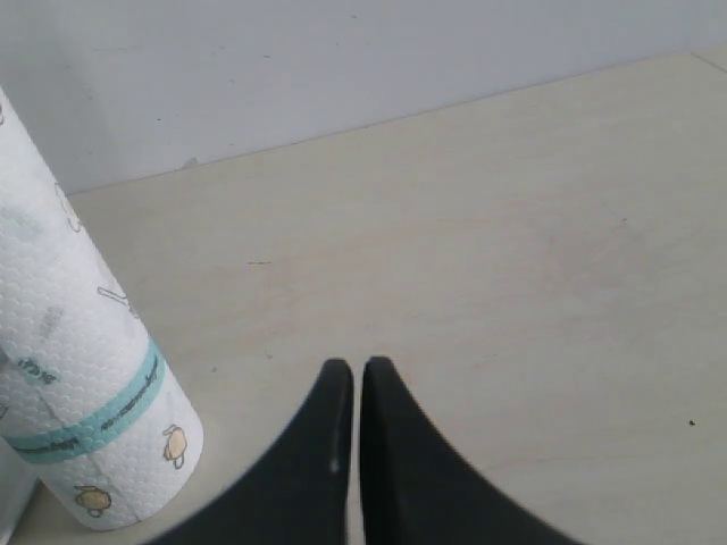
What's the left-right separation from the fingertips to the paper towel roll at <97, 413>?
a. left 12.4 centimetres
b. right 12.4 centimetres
a.
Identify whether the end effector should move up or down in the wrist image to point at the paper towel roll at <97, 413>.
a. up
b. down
b.
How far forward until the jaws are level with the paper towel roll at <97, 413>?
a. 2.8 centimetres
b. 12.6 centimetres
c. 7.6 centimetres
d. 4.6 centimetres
b.
